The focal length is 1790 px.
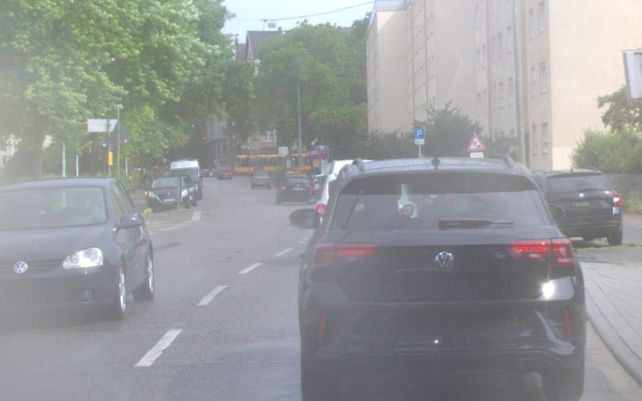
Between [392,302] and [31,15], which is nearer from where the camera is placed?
[392,302]

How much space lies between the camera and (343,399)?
10.4 m

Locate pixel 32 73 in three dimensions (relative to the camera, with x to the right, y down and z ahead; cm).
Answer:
(-977, -428, 6068)

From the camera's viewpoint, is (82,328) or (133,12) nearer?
(82,328)

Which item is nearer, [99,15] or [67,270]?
[67,270]

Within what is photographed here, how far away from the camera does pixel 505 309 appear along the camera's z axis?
10330 mm

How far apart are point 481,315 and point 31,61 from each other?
2055 inches

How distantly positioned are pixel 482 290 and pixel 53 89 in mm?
49503

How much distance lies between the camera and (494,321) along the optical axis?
33.8ft

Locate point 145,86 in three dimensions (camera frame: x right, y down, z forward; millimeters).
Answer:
(-6057, -3922, 61890)

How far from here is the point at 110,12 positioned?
58.8 m

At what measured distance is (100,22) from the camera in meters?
59.6

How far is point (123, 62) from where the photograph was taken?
6227 cm

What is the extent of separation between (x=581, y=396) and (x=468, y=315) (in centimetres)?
79

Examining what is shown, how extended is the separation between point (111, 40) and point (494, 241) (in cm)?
5035

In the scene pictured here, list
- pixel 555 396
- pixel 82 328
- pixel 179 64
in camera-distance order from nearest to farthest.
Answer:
1. pixel 555 396
2. pixel 82 328
3. pixel 179 64

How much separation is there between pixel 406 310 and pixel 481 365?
0.54 metres

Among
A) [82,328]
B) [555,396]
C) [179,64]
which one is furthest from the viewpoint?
[179,64]

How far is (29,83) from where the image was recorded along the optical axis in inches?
2354

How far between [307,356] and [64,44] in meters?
50.0

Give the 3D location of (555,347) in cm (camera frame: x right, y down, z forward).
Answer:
(136, 85, 1038)

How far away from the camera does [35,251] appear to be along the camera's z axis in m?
17.8

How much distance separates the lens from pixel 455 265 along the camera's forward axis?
10.3m
